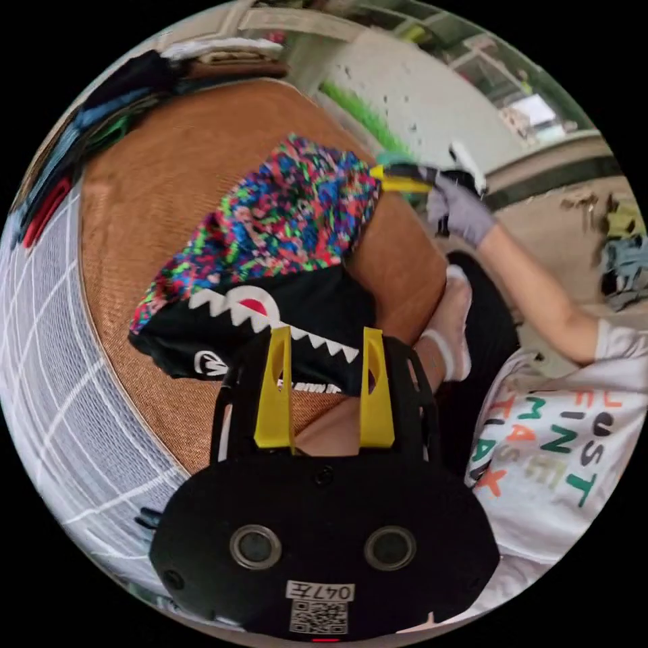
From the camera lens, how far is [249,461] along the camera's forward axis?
0.049 metres

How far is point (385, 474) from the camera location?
46mm

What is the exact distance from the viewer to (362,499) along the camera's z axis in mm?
40

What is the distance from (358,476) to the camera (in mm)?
46

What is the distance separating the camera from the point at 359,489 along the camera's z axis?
0.043 metres

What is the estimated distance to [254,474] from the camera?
0.150 feet

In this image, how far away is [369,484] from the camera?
0.044 meters
